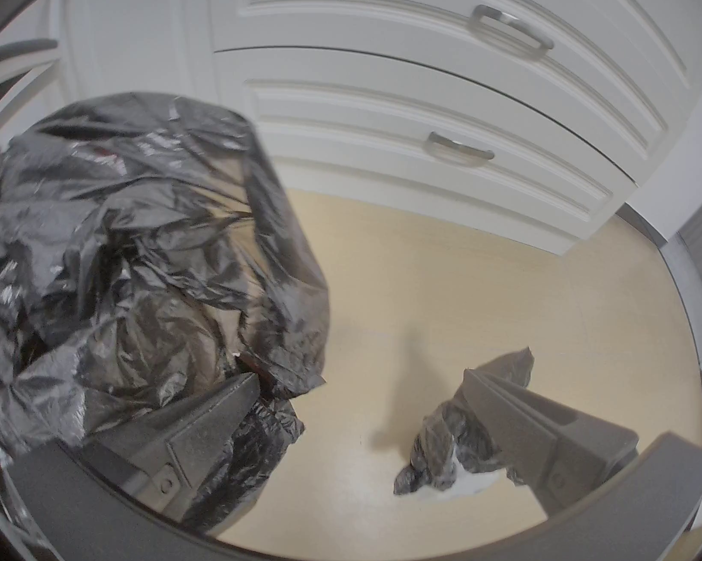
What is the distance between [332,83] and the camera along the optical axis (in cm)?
24.0

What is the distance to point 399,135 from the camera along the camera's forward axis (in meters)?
0.293

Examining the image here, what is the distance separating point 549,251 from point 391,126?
484 mm

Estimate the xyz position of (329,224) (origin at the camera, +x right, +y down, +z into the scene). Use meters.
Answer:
(-0.039, -0.100, 0.392)

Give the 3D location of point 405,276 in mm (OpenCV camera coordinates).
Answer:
(89, -7, 356)

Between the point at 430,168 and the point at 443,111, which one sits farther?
the point at 430,168

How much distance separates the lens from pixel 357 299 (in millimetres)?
326

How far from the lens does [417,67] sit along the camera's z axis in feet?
0.664

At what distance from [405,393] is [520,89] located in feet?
1.419

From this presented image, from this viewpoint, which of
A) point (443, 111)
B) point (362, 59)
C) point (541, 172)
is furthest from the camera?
point (541, 172)

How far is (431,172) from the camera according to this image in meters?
0.335

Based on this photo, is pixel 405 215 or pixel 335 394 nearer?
pixel 335 394

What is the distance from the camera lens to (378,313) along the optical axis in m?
0.320

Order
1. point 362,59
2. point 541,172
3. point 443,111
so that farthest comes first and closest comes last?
point 541,172 > point 443,111 > point 362,59

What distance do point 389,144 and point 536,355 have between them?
431 mm

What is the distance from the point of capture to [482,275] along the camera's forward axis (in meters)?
0.376

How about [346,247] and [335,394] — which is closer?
[335,394]

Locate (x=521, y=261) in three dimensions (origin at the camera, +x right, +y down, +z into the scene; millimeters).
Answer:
(371, -37, 409)

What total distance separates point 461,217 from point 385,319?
27.3 centimetres

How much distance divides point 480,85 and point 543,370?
450 millimetres

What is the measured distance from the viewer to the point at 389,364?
284 millimetres

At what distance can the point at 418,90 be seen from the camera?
22.9cm

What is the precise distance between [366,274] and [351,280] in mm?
27
